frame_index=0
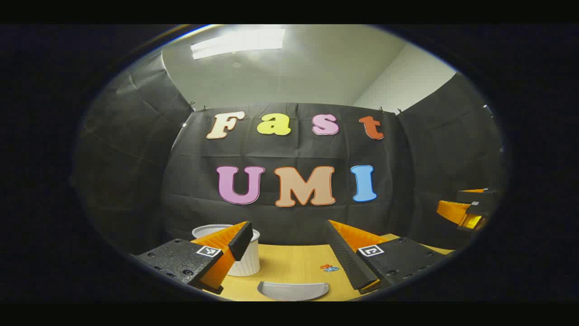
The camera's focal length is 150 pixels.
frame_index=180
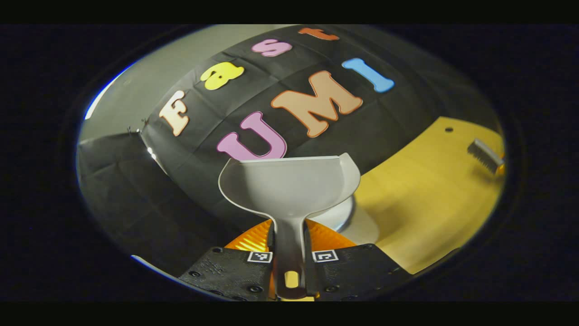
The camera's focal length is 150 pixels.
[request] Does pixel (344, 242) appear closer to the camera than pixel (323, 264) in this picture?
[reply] no
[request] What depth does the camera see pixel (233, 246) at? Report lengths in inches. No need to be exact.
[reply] about 3 inches
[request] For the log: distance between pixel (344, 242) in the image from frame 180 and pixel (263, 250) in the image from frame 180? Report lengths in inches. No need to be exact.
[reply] about 2 inches
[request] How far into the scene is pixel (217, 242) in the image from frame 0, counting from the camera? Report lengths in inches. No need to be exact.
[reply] about 4 inches
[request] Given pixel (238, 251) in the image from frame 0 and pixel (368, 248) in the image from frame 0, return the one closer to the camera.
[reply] pixel (368, 248) in the image from frame 0
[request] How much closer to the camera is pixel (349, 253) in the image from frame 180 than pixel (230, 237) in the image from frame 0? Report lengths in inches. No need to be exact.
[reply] 2 inches
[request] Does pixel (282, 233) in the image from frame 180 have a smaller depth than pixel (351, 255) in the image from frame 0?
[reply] no
